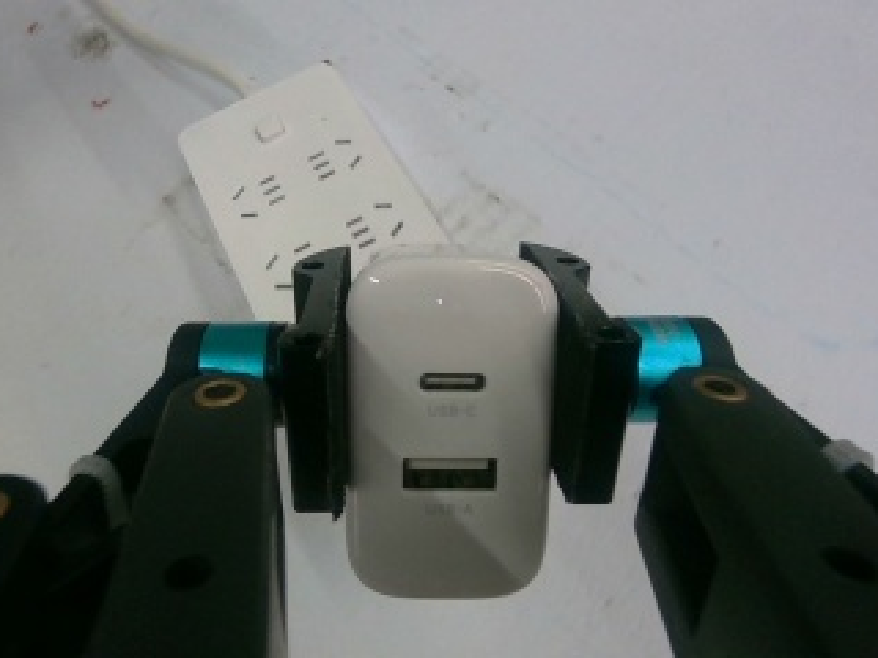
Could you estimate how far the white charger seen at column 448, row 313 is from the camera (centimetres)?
about 9.6 centimetres

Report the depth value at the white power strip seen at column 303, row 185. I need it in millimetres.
about 268 millimetres

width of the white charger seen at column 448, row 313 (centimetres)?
about 3.3 centimetres

